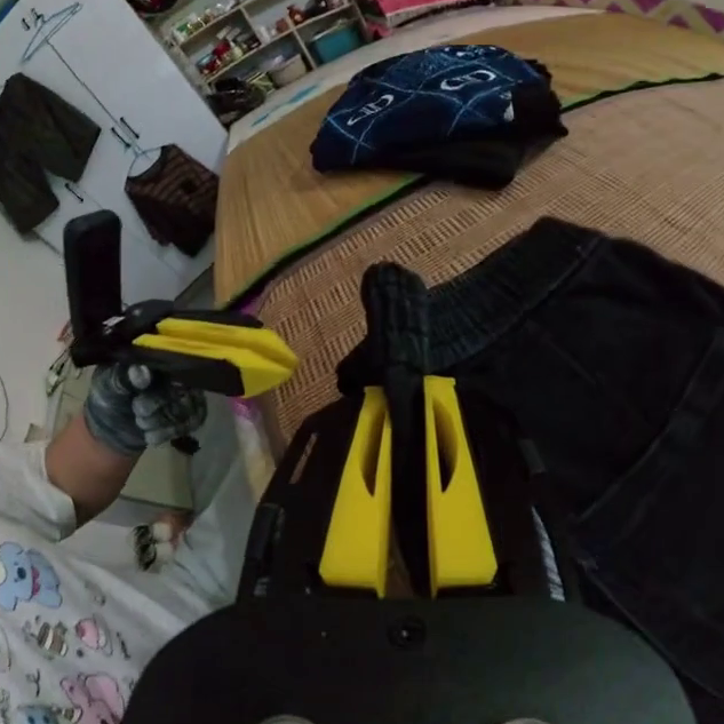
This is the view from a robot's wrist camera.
[request] Looking at this photo, what's the depth of pixel (494,180)? Roughly is fine.
[reply] 0.3 m or so.
[request] What is the distance between pixel (237,633) and pixel (142,267), measured point to point? Roughly is fine.
[reply] About 2.5 m apart.
[request] Which is the more distant of pixel (237,633) and pixel (177,270)?
[reply] The farther one is pixel (177,270).
[request] Work out how far pixel (142,267) is from the camera's viewpoint. Roughly is fine.
[reply] It's about 1.9 m away.
